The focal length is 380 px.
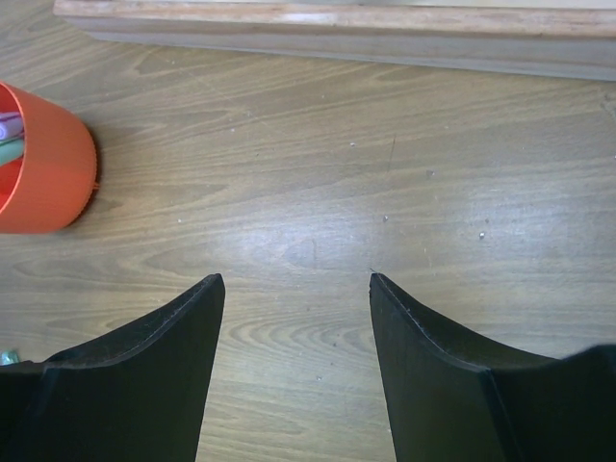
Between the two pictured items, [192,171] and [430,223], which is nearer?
[430,223]

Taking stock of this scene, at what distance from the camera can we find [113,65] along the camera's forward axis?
0.431 meters

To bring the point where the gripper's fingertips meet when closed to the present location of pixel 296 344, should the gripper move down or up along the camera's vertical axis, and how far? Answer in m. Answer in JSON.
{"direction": "down", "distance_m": 0.074}

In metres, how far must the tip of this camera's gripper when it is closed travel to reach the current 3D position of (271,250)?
0.187

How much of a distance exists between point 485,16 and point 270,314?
0.268 metres

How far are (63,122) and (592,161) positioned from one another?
451 mm

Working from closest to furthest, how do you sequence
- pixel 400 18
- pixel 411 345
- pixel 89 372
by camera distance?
pixel 89 372 < pixel 411 345 < pixel 400 18

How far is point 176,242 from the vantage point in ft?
1.229

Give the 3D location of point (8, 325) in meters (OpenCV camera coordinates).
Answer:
(-0.376, 0.115, 0.464)

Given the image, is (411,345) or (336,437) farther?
(336,437)

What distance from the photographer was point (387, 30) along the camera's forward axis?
25.9cm

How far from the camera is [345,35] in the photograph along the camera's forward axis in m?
0.281

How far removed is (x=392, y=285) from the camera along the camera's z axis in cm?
12.7

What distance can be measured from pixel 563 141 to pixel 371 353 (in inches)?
8.08

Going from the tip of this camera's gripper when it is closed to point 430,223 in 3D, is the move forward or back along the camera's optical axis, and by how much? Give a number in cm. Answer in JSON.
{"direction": "forward", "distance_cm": 13.6}

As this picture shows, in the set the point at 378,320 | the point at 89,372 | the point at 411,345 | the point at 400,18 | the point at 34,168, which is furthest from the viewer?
the point at 34,168

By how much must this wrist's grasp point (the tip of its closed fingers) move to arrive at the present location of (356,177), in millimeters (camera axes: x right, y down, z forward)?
(44, -65, 161)

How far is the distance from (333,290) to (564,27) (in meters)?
0.229

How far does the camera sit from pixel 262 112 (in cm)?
34.9

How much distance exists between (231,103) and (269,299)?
19.0 cm

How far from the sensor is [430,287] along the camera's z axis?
281mm

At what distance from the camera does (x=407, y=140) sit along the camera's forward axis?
297 millimetres

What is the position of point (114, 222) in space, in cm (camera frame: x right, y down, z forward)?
(-21.4, -1.1, 41.0)

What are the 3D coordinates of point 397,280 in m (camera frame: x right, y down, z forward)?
(0.067, 0.037, 0.291)

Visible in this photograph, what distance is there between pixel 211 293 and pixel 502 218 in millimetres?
221

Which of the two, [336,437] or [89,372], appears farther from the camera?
[336,437]

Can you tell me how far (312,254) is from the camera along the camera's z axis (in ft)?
1.047
